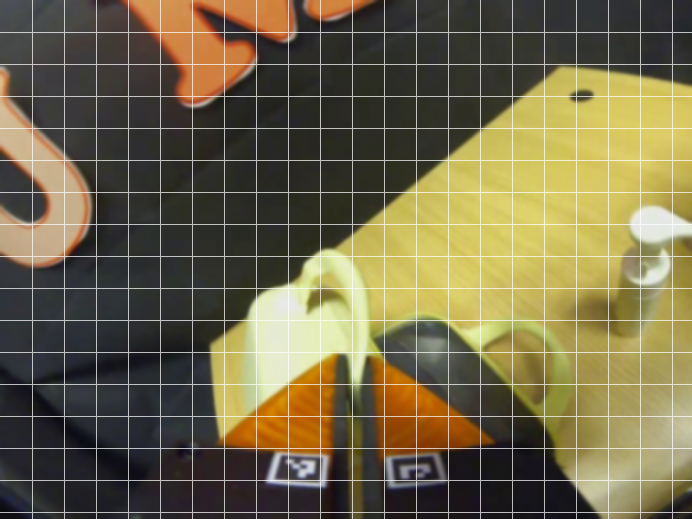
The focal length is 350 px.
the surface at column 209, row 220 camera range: 50.1 cm
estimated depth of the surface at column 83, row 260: 45.5 cm
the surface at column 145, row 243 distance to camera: 48.9 cm
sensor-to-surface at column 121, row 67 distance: 30.7 cm
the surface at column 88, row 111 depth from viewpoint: 32.6 cm
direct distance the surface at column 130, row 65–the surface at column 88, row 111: 9.2 cm
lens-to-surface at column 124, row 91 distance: 33.3 cm
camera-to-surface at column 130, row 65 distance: 31.1 cm
